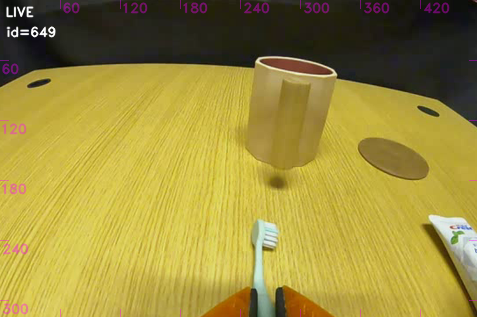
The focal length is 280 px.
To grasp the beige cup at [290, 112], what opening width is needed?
0.069 metres.

